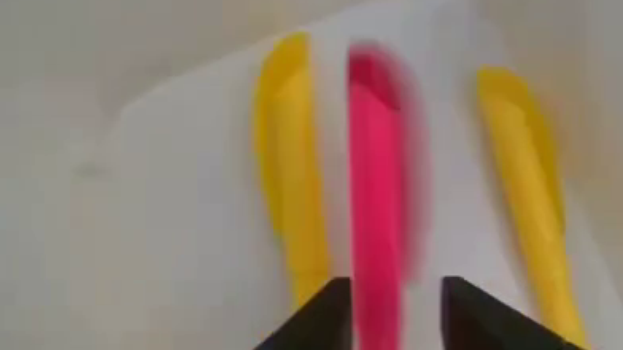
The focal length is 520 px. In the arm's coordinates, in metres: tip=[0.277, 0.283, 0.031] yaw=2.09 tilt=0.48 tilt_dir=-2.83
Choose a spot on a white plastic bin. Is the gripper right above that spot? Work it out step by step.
White plastic bin: at (51, 58)
Spot straight below the gripper: (401, 304)
Error right in the image ≈ -0.069 m
Error up in the image ≈ 0.048 m
Image right, in the arm's axes = (cos(yaw), sin(yaw)) = (cos(2.09), sin(2.09)) = (-0.496, 0.868)
Image up, in the arm's axes = (-sin(yaw), cos(yaw)) = (-0.868, -0.496)
Move = error right × image right + error up × image up = -0.069 × (-0.496, 0.868) + 0.048 × (-0.868, -0.496) = (-0.007, -0.084) m
Target = tip + move = (0.277, 0.283) + (-0.007, -0.084) = (0.270, 0.199) m
Distance to move = √((-0.007)² + (-0.084)²) = 0.084 m
Lined up (within 0.02 m)? 0.084 ≥ 0.02, so no
